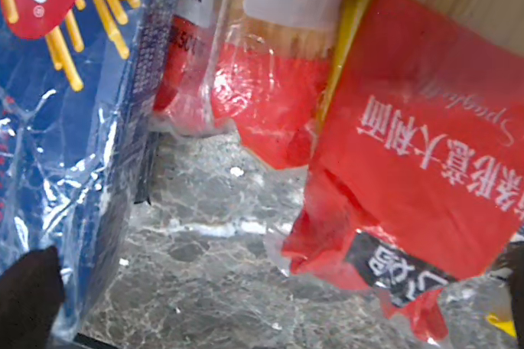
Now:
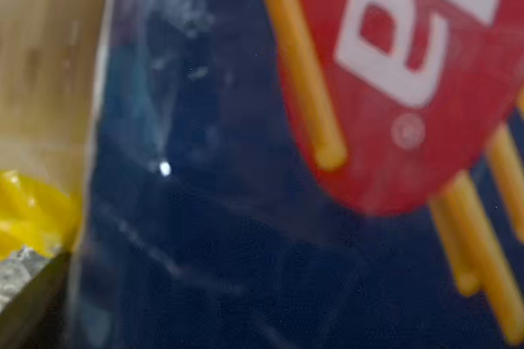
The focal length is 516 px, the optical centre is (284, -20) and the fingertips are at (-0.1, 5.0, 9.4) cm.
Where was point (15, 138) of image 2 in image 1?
out of view
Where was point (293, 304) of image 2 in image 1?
[1, 70]
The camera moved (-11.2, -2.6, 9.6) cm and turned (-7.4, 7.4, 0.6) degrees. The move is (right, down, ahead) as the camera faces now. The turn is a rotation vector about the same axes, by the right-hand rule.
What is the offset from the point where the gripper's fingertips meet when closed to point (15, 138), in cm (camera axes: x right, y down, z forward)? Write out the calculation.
Same point in image 1: out of view, so can't triangulate
Depth ~ 8.2 cm
Right of the camera ~ -4.3 cm
Down from the camera ~ 2.3 cm
From the fingertips = (right, down, depth) - fingertips = (-4.3, 2.3, 8.2) - (-0.1, 5.0, 9.4) = (-4.2, -2.7, -1.2) cm
Between the fingers? no
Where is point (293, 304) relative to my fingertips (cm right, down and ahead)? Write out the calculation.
Same point in image 1: (1, 70)
Lens distortion: small
Without the rotation = (1, 70) rotated by (7.4, -7.4, -0.6) degrees = (-87, 11)
Shift in x = -87 - 293 = -380 px
Pixels from centre = -87 - 284 = -371 px
Depth = (focal length * move right - pixels from centre * move ahead) / shift = (516 * (-11.2) - (-371) * 9.6) / (-380) = (-5779.2 - (-3561.6)) / (-380) = -2217.6 / (-380) = 5.8 cm
Right of the camera ~ 0.1 cm
Down from the camera ~ 3.4 cm
From the fingertips = (right, down, depth) - fingertips = (0.1, 3.4, 5.8) - (-0.1, 5.0, 9.4) = (0.2, -1.6, -3.6) cm
Between the fingers? no
